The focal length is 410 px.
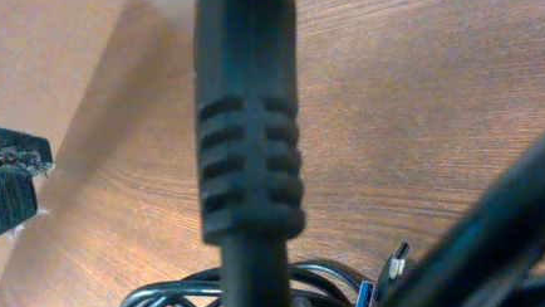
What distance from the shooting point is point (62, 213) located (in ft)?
2.073

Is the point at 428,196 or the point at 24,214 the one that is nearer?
the point at 24,214

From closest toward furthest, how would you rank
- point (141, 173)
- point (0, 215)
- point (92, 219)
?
point (0, 215) < point (141, 173) < point (92, 219)

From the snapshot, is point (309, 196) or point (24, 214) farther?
point (309, 196)

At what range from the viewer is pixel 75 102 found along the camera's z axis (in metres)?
0.799

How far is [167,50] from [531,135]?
496mm

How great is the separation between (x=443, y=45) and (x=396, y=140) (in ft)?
0.215

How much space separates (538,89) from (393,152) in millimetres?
81

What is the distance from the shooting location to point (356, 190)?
254 mm

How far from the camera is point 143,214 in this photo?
1.447ft

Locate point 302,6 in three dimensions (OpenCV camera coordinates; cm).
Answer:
(2.8, -13.6, 38.5)

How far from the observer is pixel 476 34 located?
0.238 meters

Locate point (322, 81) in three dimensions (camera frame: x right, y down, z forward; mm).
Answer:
(39, -56, 320)

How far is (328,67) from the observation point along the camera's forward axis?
322 millimetres

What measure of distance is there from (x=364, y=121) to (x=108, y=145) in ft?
1.471

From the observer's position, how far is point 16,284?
64.7 cm

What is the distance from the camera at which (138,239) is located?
0.426 m

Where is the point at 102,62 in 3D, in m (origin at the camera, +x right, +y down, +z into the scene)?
(-0.333, -0.178, 0.816)

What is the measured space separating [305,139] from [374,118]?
5.9 cm

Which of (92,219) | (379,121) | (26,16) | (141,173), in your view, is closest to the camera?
(379,121)

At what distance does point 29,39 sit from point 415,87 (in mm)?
734

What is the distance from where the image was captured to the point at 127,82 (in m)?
0.655
